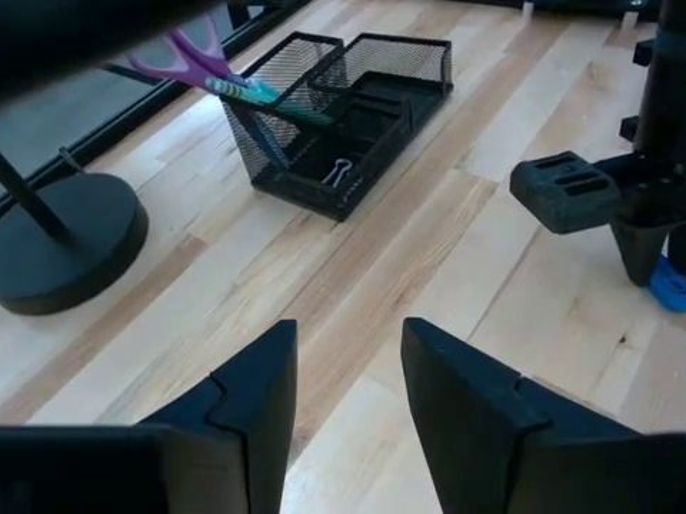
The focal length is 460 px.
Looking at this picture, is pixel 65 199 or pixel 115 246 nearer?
pixel 115 246

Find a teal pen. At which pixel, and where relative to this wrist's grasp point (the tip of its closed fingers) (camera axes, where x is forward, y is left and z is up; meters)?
[265, 94], offset (0.248, 0.063, 0.147)

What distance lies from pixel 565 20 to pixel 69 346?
23.79 inches

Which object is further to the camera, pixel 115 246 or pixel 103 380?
pixel 115 246

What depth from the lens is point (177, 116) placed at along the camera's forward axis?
0.532m

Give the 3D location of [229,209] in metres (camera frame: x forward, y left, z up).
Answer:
(0.418, 0.104, 0.044)

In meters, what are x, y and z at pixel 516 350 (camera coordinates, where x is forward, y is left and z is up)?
(0.297, -0.108, -0.059)

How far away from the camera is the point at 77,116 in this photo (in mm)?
2317

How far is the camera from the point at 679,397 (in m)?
0.268

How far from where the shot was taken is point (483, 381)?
0.074m

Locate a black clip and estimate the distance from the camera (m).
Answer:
[339, 172], 0.413 m

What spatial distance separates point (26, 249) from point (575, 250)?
1.453 ft

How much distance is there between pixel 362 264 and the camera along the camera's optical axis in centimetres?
35.7

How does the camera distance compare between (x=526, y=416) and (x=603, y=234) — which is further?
(x=603, y=234)

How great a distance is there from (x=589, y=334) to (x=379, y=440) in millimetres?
147

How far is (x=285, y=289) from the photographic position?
352mm

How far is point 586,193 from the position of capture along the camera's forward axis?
0.254 metres

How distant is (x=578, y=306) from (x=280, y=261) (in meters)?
0.213

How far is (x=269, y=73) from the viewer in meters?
0.389
